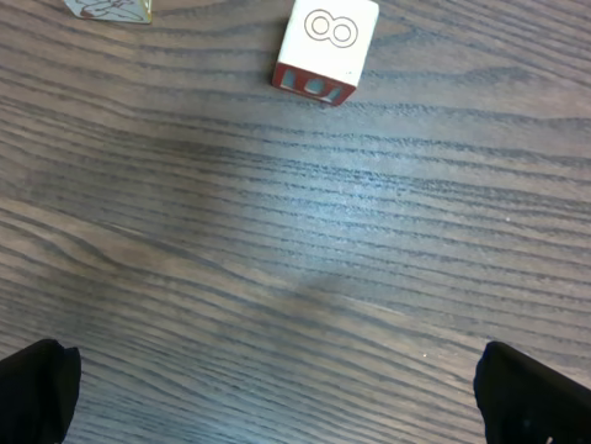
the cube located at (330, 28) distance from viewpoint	139 mm
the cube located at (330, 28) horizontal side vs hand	Right
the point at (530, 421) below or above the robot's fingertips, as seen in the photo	Below
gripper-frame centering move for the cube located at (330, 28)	24 mm to the right, then 72 mm up
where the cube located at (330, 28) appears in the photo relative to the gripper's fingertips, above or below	Above
